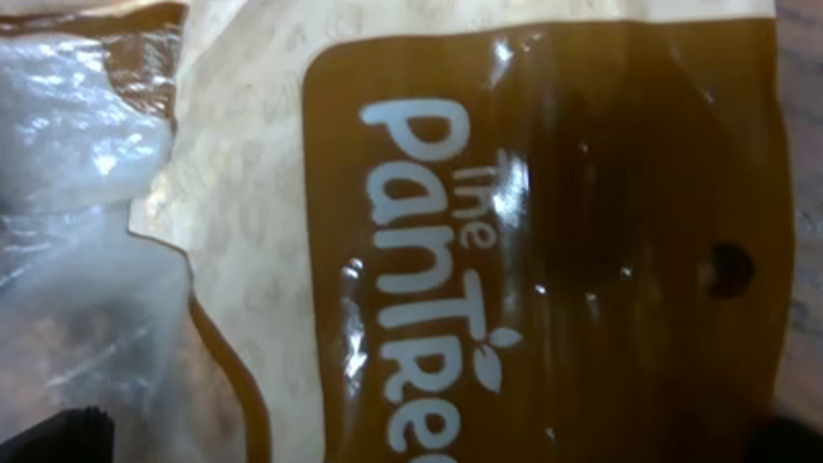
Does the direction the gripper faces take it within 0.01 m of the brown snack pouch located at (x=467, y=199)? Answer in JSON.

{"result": false}

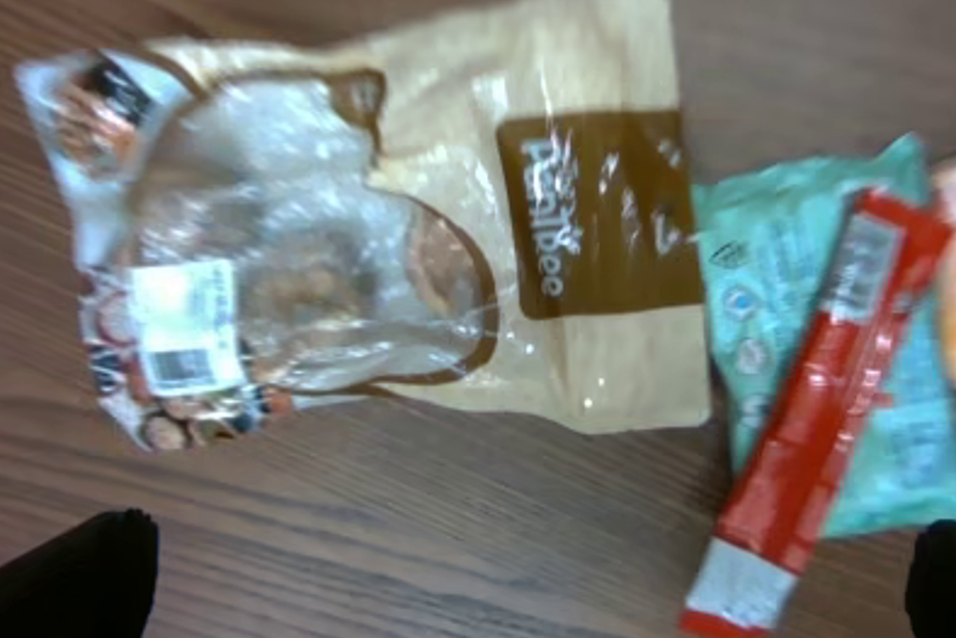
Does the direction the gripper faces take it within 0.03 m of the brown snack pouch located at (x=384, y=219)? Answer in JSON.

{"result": false}

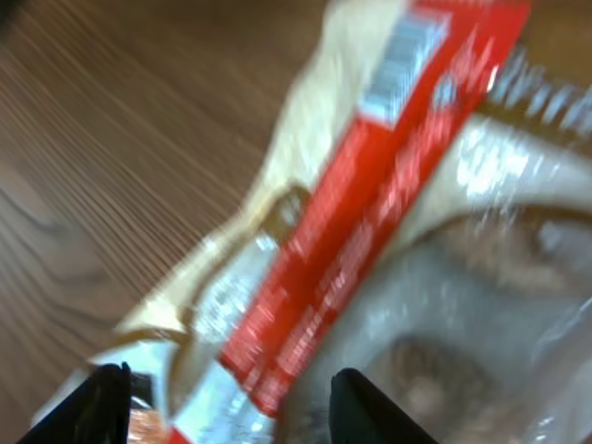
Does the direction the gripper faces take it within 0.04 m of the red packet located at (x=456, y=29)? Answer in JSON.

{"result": false}

